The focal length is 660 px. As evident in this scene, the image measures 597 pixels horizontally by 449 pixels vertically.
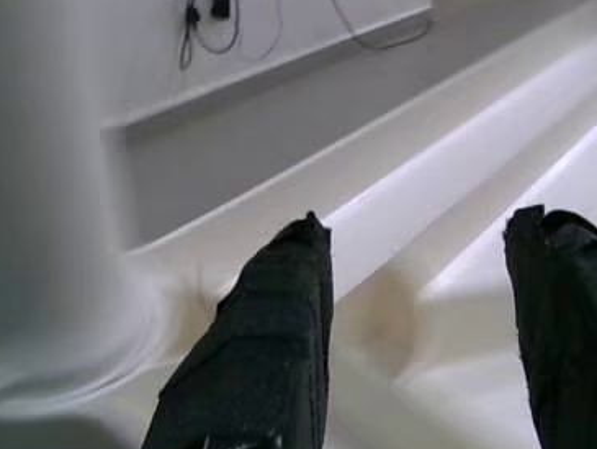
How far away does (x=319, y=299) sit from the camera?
0.282 ft

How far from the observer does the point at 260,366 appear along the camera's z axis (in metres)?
0.07

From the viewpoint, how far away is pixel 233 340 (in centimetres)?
7.1

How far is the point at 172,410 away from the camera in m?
0.07

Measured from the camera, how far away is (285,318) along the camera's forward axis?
0.242ft

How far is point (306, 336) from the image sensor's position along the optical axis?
0.238ft

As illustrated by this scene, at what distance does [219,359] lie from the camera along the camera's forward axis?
6.9 centimetres
